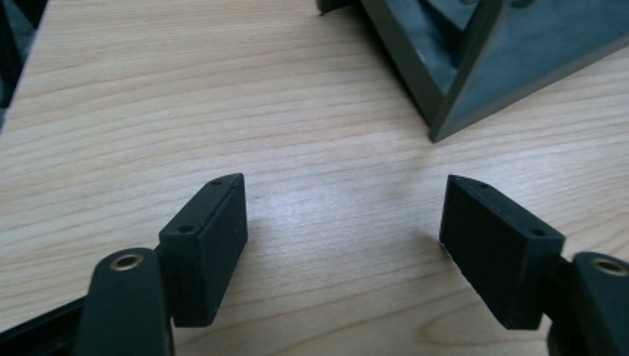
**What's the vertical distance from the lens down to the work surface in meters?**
0.107

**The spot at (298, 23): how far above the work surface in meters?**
0.000

